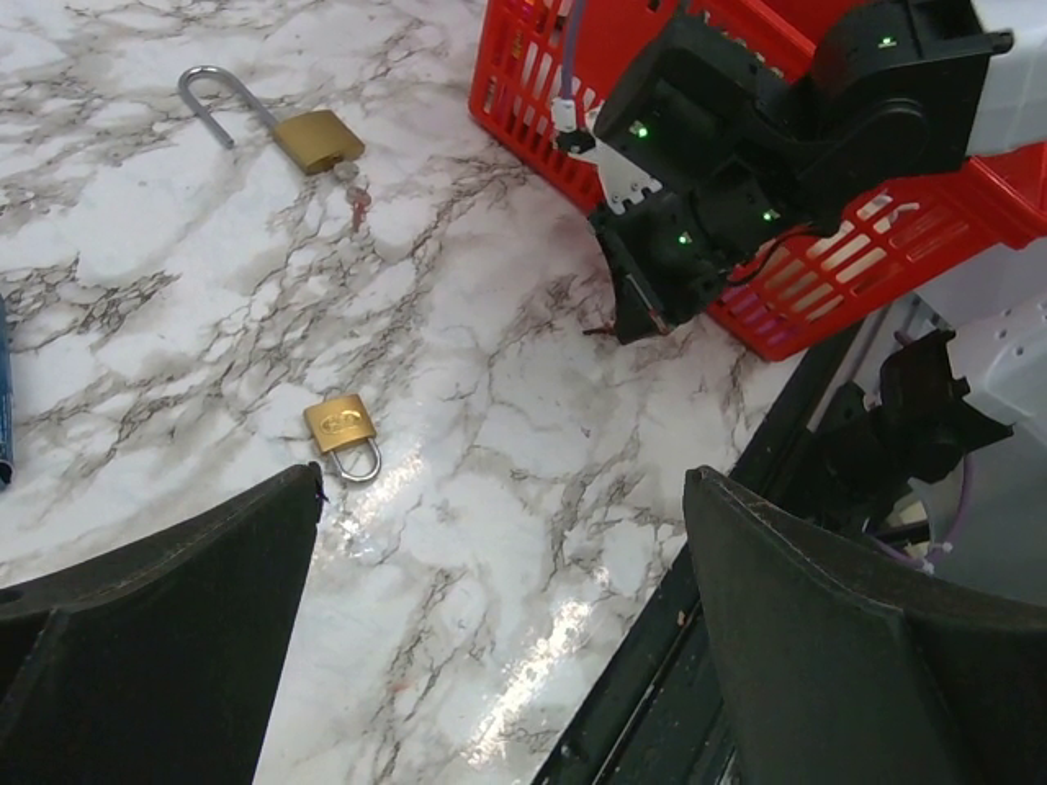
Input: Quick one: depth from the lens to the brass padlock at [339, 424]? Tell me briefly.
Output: It's 401 millimeters away.
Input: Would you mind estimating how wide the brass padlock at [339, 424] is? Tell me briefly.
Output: It measures about 36 millimeters.
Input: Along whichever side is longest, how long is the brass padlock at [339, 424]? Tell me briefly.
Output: 56 millimeters end to end.
